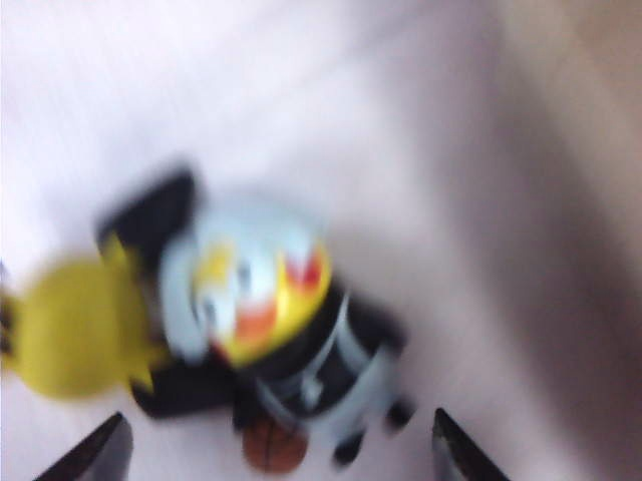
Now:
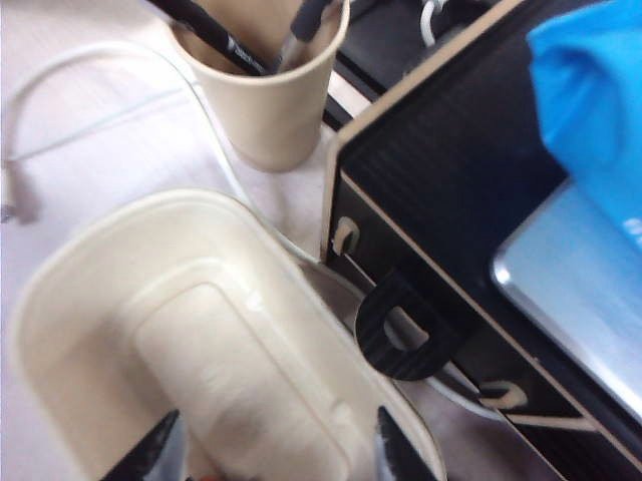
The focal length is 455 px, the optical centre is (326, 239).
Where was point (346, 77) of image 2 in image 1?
out of view
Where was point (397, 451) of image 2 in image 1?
on the gripper
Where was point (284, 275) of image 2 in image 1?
out of view
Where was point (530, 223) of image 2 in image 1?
out of view
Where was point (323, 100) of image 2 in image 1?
out of view
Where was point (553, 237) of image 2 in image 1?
out of view
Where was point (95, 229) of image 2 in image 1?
out of view
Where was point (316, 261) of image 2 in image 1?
out of view
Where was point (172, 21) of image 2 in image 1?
out of view
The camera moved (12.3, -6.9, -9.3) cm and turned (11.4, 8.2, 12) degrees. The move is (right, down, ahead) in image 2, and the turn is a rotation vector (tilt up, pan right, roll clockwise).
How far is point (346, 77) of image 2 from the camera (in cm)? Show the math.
Match in image 1: out of view, so can't triangulate
Depth by eye ≈ 29.1 cm
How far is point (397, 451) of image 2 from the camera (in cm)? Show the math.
Match in image 1: it moves with the camera, so can't triangulate
Depth by eye ≈ 8.3 cm
